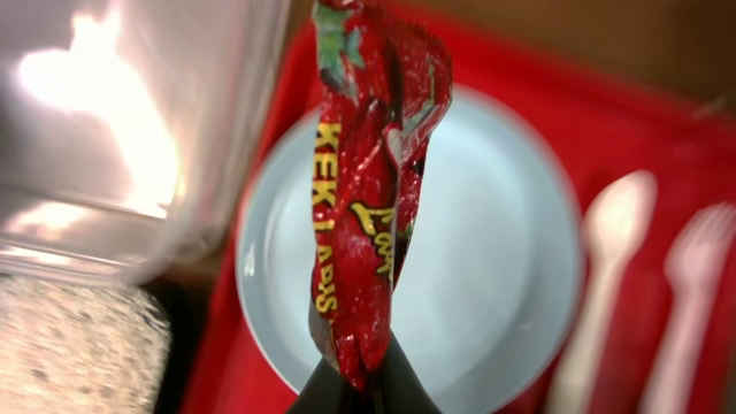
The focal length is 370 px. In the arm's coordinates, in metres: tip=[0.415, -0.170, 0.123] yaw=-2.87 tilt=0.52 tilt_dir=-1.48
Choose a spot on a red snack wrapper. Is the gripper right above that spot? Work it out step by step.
Red snack wrapper: at (382, 61)
Where the gripper would land: (344, 277)
Error right in the picture ≈ -0.002 m
Error up in the picture ≈ 0.055 m
Picture right, in the arm's axes = (cos(yaw), sin(yaw)) = (cos(-2.87), sin(-2.87)) = (-0.963, -0.268)
Picture up, in the arm's axes = (-sin(yaw), cos(yaw)) = (0.268, -0.963)
Move = error right × picture right + error up × picture up = -0.002 × (-0.963, -0.268) + 0.055 × (0.268, -0.963) = (0.017, -0.052) m
Goal = tip + move = (0.415, -0.170) + (0.017, -0.052) = (0.432, -0.222) m
Length of the move = √(0.017² + (-0.052)²) = 0.055 m
Lined up (within 0.02 m)? 0.055 ≥ 0.02, so no
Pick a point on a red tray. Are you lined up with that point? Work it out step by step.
Red tray: at (616, 128)
Where the gripper would land: (344, 277)
Error right in the picture ≈ 0.173 m
Error up in the picture ≈ 0.095 m
Picture right, in the arm's axes = (cos(yaw), sin(yaw)) = (cos(-2.87), sin(-2.87)) = (-0.963, -0.268)
Picture up, in the arm's axes = (-sin(yaw), cos(yaw)) = (0.268, -0.963)
Move = error right × picture right + error up × picture up = 0.173 × (-0.963, -0.268) + 0.095 × (0.268, -0.963) = (-0.141, -0.138) m
Goal = tip + move = (0.415, -0.170) + (-0.141, -0.138) = (0.274, -0.308) m
Length of the move = √((-0.141)² + (-0.138)²) = 0.197 m
Lined up (within 0.02 m)? 0.197 ≥ 0.02, so no
